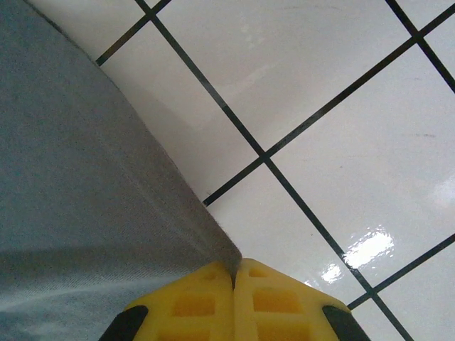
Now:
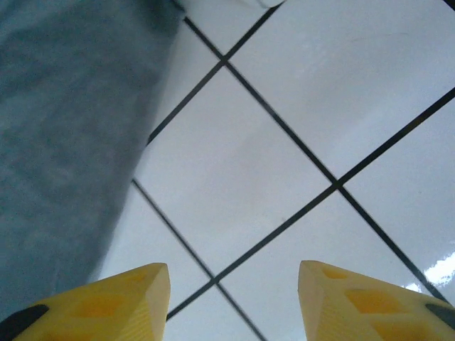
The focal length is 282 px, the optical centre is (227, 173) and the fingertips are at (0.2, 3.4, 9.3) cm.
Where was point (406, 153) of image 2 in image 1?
[327, 131]
